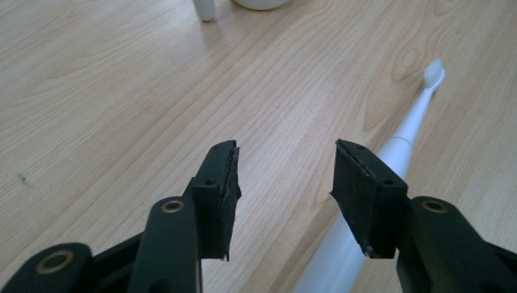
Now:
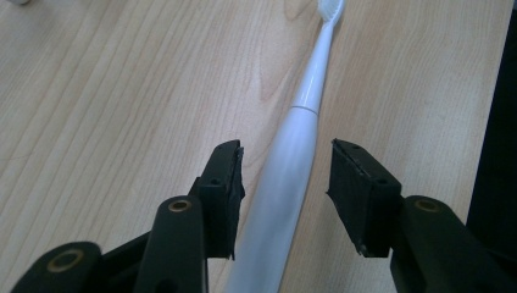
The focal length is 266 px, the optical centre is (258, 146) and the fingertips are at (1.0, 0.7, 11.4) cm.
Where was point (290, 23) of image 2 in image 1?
[394, 83]
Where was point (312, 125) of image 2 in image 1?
[407, 154]
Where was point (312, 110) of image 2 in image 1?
[410, 143]
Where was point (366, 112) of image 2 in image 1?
[447, 163]
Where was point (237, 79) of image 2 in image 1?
[347, 110]
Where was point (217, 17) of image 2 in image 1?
[340, 64]
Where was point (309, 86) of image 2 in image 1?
[408, 126]
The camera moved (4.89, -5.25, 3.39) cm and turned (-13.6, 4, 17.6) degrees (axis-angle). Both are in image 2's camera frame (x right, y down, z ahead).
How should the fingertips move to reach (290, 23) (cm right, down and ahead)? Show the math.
Match in image 1: (394, 83)
Lens distortion: small
With the camera's turn undone = (394, 83) rotated by (13.6, -4, -17.6) degrees = (348, -25)
Shift in x = 348 - 290 = 58 px
Pixels from centre = 348 - 258 = 90 px
Depth = (focal length * move right - pixels from centre * move ahead) / shift = (266 * 4.89 - 90 * 3.39) / 58 = (1300.74 - 305.1) / 58 = 995.64 / 58 = 17.2 cm
Right of the camera = (x - centre x) * depth / focal length = (290 - 258) * 17.2 / 266 = 2.1 cm
Down from the camera = (y - centre y) * depth / focal length = (23 - 146) * 17.2 / 266 = -8.0 cm
From the fingertips = (right, down, depth) - fingertips = (2.1, -8.0, 17.2) - (1.0, 0.7, 11.4) = (1.1, -8.7, 5.8) cm
If I closed now, would that point be between the fingertips? no
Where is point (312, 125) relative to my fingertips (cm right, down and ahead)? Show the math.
Match in image 1: (407, 154)
Lens distortion: small
With the camera's turn undone = (407, 154) rotated by (13.6, -4, -17.6) degrees = (375, 48)
Shift in y = 48 - 125 = -77 px
Pixels from centre = 48 - 146 = -98 px
Depth = (focal length * move down - pixels from centre * move ahead) / shift = (266 * (-5.25) - (-98) * 3.39) / (-77) = (-1396.5 - (-332.22)) / (-77) = -1064.28 / (-77) = 13.8 cm
Right of the camera = (x - centre x) * depth / focal length = (312 - 258) * 13.8 / 266 = 2.8 cm
Down from the camera = (y - centre y) * depth / focal length = (125 - 146) * 13.8 / 266 = -1.1 cm
From the fingertips = (right, down, depth) - fingertips = (2.8, -1.1, 13.8) - (1.0, 0.7, 11.4) = (1.8, -1.8, 2.4) cm
If I closed now, would that point be between the fingertips? no
